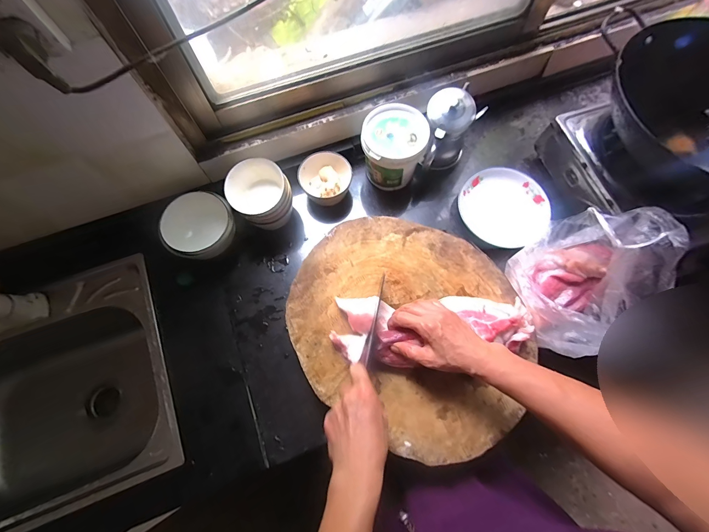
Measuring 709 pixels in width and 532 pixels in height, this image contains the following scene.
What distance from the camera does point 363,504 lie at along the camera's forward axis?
0.320 meters

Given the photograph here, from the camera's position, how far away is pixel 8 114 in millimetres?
445

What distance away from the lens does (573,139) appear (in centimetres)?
59.9

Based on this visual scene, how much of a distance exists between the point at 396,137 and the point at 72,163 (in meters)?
0.568

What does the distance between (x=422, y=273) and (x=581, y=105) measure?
604 millimetres

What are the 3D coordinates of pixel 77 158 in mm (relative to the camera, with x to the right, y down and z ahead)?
(-467, -181, 517)

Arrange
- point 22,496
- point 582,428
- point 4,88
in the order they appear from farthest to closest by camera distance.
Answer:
point 22,496, point 4,88, point 582,428

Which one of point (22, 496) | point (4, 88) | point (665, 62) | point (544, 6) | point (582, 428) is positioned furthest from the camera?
point (22, 496)

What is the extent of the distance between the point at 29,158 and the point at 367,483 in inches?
27.16

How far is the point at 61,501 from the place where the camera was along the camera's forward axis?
0.519 m

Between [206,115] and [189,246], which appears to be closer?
[206,115]

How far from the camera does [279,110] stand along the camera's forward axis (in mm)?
687

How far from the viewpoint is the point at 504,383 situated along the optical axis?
378 millimetres

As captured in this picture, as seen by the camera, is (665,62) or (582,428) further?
(665,62)

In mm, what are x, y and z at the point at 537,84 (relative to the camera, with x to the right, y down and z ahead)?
(429, -428, 726)

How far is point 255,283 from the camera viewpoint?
61.5 centimetres

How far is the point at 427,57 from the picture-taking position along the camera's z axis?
0.699 m

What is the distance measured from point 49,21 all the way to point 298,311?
45.3cm

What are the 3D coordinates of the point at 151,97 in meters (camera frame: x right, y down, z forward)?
(-0.304, -0.252, 0.460)

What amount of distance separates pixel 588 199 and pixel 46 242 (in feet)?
3.428

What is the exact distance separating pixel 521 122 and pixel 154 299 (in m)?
0.891

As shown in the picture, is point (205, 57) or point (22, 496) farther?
point (22, 496)

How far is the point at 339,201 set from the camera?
69.2 cm
